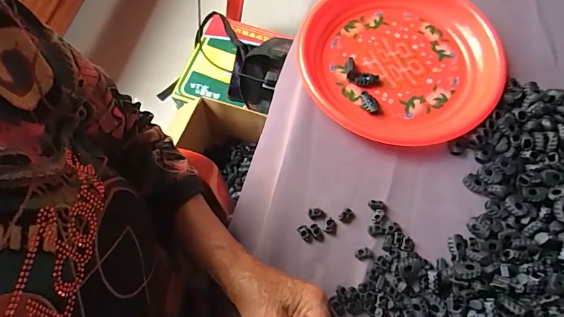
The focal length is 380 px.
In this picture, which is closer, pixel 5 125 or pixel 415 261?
pixel 5 125

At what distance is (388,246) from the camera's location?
380mm

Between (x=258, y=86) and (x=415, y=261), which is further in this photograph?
(x=258, y=86)

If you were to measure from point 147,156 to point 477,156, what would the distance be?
1.127 ft

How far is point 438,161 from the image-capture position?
16.65 inches

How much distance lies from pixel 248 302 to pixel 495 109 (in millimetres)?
334

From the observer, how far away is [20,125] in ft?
0.631

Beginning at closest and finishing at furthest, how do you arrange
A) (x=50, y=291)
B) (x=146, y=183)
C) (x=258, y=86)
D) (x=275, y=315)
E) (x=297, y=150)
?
(x=50, y=291) < (x=275, y=315) < (x=146, y=183) < (x=297, y=150) < (x=258, y=86)

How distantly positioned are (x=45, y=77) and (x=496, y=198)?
1.349ft

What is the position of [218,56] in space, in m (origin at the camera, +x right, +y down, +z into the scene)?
(-0.171, -0.271, 1.010)

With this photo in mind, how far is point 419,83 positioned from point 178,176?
11.73 inches

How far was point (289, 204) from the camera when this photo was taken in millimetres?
400

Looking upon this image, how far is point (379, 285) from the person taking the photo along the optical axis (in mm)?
364

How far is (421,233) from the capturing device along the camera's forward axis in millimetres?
387

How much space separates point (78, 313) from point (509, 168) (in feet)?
1.341

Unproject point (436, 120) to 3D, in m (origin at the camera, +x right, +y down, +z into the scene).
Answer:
(0.171, -0.041, 0.436)

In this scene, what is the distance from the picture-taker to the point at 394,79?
46.0 centimetres

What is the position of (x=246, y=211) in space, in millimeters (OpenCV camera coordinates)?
(-41, 61, 420)

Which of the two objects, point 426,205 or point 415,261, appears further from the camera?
point 426,205

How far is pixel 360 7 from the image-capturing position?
0.501 m

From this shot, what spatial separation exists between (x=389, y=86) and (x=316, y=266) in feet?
0.743

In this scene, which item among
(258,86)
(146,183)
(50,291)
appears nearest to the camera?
(50,291)

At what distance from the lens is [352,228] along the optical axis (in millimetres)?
389
